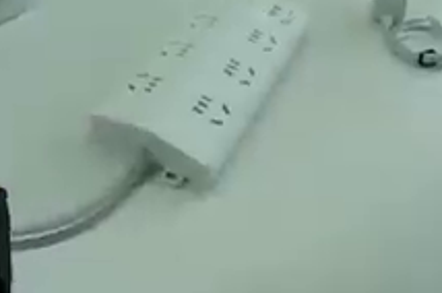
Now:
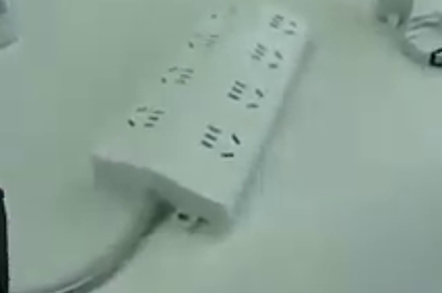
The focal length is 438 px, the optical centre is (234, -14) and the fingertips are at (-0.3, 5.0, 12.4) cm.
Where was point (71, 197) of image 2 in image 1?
[67, 149]
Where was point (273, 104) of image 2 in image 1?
[264, 82]
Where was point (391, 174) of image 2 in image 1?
[371, 158]
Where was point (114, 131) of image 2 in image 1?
[114, 93]
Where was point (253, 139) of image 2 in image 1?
[242, 110]
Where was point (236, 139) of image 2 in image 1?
[226, 109]
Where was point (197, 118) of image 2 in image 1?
[192, 88]
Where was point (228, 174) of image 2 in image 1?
[216, 139]
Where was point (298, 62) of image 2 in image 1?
[292, 49]
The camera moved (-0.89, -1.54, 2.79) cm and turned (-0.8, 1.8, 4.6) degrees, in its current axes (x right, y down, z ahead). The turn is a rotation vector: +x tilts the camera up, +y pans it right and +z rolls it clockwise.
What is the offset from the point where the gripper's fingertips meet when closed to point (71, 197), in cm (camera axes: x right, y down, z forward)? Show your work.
Match in image 1: (67, 149)
Lens distortion: too large to triangulate
Depth ≈ 23.6 cm
Right of the camera ≈ -10.2 cm
Down from the camera ≈ 13.1 cm
From the fingertips = (right, down, depth) - fingertips = (-10.2, 13.1, 23.6) - (-0.3, 5.0, 12.4) = (-9.9, 8.1, 11.2) cm
Would closing now pinch that exact spot? no
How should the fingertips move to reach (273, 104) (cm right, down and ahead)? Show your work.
Match in image 1: (264, 82)
Lens distortion: small
Corrected for the turn = (264, 82) rotated by (0.8, -1.8, -4.6) degrees = (257, 73)
Parallax in y = 73 - 104 = -31 px
Pixels from centre = 73 - (-14) = 87 px
Depth = (focal length · move down - pixels from centre · move ahead) / parallax = (438 · (-1.54) - 87 · 2.79) / (-31) = (-674.52 - 242.73) / (-31) = -917.25 / (-31) = 29.6 cm
Right of the camera ≈ 2.7 cm
Down from the camera ≈ 8.2 cm
From the fingertips = (right, down, depth) - fingertips = (2.7, 8.2, 29.6) - (-0.3, 5.0, 12.4) = (3.0, 3.2, 17.2) cm
Would closing now pinch that exact spot? no
